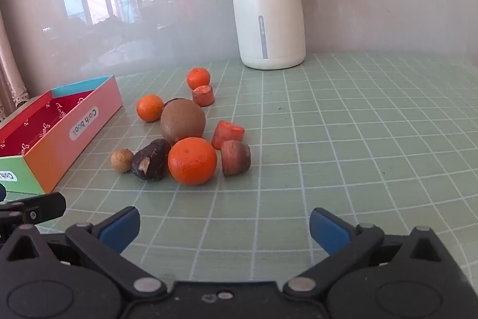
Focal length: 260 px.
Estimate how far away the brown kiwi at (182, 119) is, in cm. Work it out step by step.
Physical size ≈ 4.9 cm
Edge pixels: (160, 126), (204, 113)
Apparent size = √((204 - 160)² + (126 - 113)²) = 46 px
Distance from the camera = focal length × physical size / apparent size = 260 × 4.9 / 46 = 27.7 cm
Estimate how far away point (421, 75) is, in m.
0.366
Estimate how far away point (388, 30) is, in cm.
47.0
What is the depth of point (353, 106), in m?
0.311
